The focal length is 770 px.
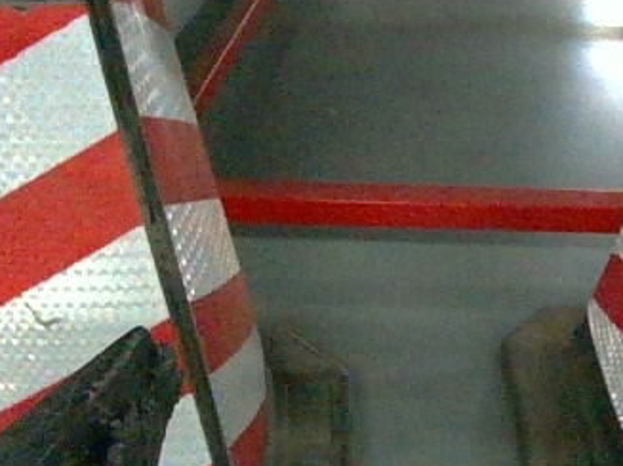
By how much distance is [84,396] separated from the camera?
96 mm

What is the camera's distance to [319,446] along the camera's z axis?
0.722 metres

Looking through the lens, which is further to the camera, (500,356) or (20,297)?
(500,356)

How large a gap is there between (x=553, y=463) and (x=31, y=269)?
492 mm

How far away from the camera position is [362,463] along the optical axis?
770 mm

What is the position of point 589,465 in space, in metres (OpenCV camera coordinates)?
(0.260, 0.219, 0.705)

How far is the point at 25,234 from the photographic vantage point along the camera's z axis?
0.485 meters

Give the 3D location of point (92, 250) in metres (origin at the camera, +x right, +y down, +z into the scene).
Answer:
(-0.129, 0.010, 0.488)

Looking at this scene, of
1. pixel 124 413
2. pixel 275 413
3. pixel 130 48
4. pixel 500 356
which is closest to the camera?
pixel 124 413

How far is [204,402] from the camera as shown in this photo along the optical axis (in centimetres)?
55.0

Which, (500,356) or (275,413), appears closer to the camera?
(275,413)

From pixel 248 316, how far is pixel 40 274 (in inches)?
8.16

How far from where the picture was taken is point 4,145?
0.462 m

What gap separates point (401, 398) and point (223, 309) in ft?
1.041

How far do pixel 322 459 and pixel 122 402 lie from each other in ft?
2.109

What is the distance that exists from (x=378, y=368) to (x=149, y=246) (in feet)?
1.471

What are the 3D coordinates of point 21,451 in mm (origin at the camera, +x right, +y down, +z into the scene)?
(-31, 24, 91)

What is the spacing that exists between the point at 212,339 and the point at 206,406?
0.045m

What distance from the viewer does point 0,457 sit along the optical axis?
9.3cm

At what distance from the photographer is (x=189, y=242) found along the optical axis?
52.1cm

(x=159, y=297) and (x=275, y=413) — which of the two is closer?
(x=159, y=297)

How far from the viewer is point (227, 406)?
0.587 meters

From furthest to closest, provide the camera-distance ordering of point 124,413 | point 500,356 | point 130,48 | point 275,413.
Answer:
point 500,356 > point 275,413 > point 130,48 > point 124,413
